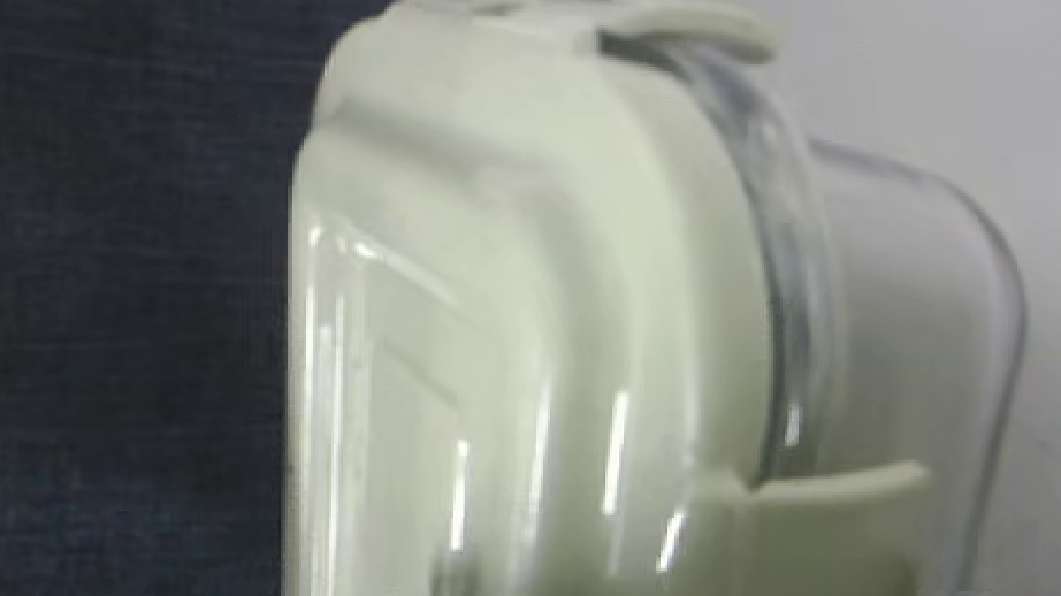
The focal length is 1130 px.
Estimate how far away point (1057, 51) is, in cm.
12.5
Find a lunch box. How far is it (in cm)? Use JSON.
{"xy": [539, 390], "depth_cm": 10.1}
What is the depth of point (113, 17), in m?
0.17
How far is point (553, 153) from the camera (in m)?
0.10
